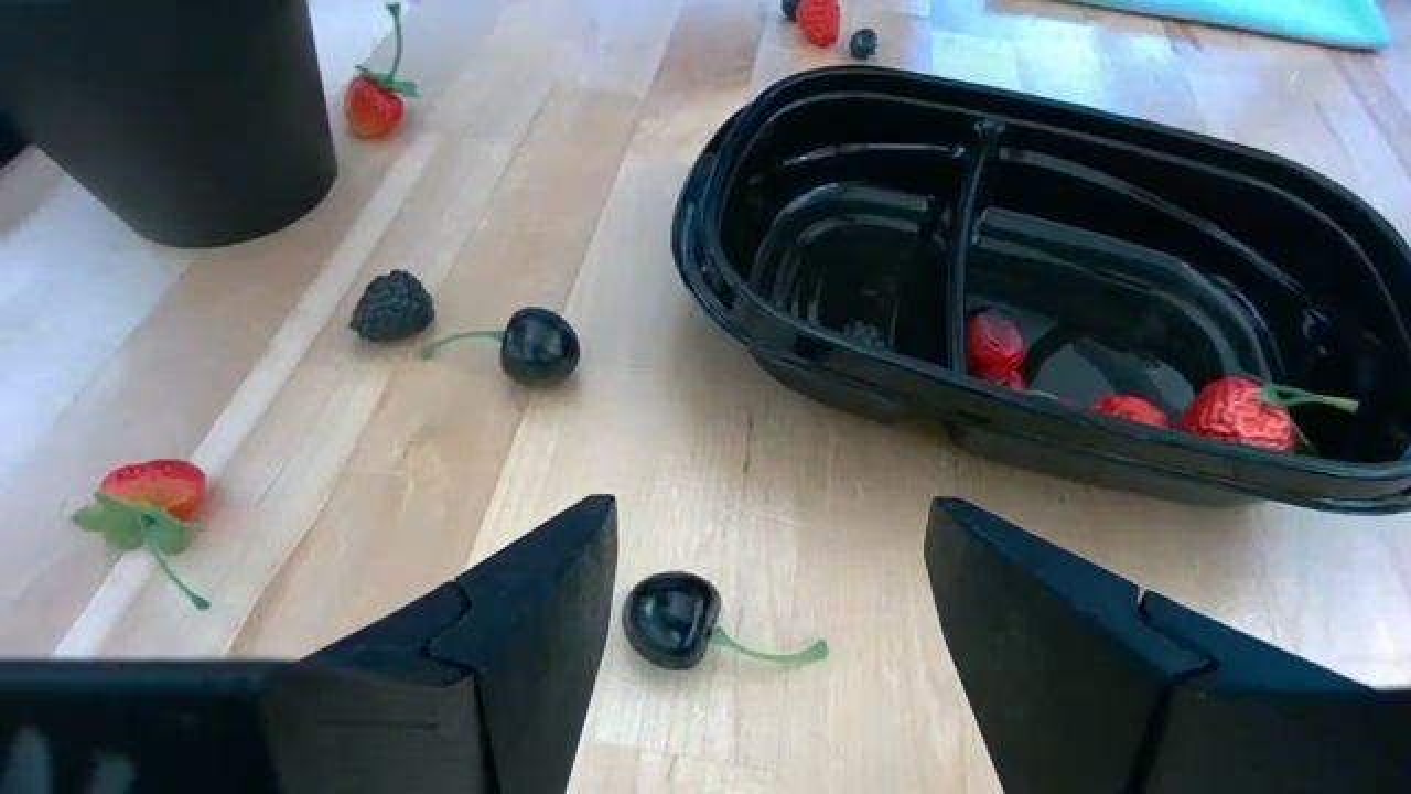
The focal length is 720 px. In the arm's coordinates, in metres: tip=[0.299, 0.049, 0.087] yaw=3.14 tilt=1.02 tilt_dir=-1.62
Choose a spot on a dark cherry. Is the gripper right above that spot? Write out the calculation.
Dark cherry: at (669, 623)
Spot straight below the gripper: (729, 706)
Offset right in the picture ≈ -0.016 m
Offset up in the picture ≈ 0.015 m
Picture right, in the arm's axes = (cos(yaw), sin(yaw)) = (cos(3.14), sin(3.14)) = (-1.000, 0.002)
Picture up, in the arm's axes = (-sin(yaw), cos(yaw)) = (-0.002, -1.000)
Move = offset right × picture right + offset up × picture up = -0.016 × (-1.000, 0.002) + 0.015 × (-0.002, -1.000) = (0.016, -0.015) m
Goal = tip + move = (0.299, 0.049) + (0.016, -0.015) = (0.315, 0.034) m
Distance to move = √(0.016² + (-0.015)²) = 0.022 m
Lined up (within 0.02 m)? 0.022 ≥ 0.02, so no
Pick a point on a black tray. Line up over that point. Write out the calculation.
Black tray: at (728, 188)
Spot straight below the gripper: (729, 706)
Offset right in the picture ≈ -0.001 m
Offset up in the picture ≈ 0.154 m
Picture right, in the arm's axes = (cos(yaw), sin(yaw)) = (cos(3.14), sin(3.14)) = (-1.000, 0.002)
Picture up, in the arm's axes = (-sin(yaw), cos(yaw)) = (-0.002, -1.000)
Move = offset right × picture right + offset up × picture up = -0.001 × (-1.000, 0.002) + 0.154 × (-0.002, -1.000) = (0.001, -0.154) m
Goal = tip + move = (0.299, 0.049) + (0.001, -0.154) = (0.300, -0.105) m
Distance to move = √(0.001² + (-0.154)²) = 0.154 m
Lined up before moving (within 0.02 m)? 0.154 ≥ 0.02, so no
